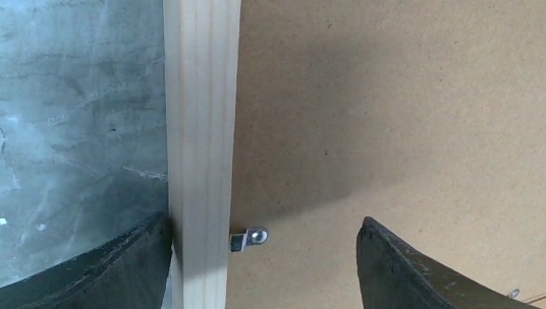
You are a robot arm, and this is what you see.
Input: For the small metal clip at (249, 238) and the spot at pixel (62, 99), how much farther from the camera is the first in centimeters? Digits only.
Output: 4.2
Input: what is distance of the spot at pixel (459, 99) to the camera
(Unit: centimeters) Digits only.
Output: 17.3
Input: Which is nearer in depth, the spot at pixel (236, 78) or the spot at pixel (9, 61)?
Output: spot at pixel (9, 61)
Input: Say the depth of the spot at pixel (281, 177). (Unit: centimeters) Digits only.
Output: 15.6
